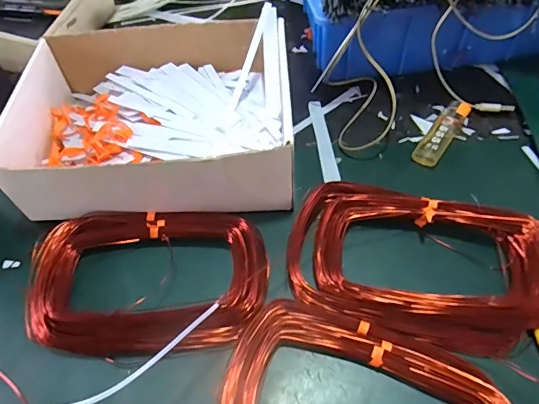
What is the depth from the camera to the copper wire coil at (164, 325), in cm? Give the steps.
Edge pixels: (28, 285), (268, 284)
True span parallel to the image plane ~ 18.9 cm
Span in the image = sqrt((268 - 28)**2 + (285 - 284)**2) = 240 px
Focal length ~ 430 px
Distance from the camera = focal length * true span / span in the image = 430 * 18.9 / 240 = 33.9 cm
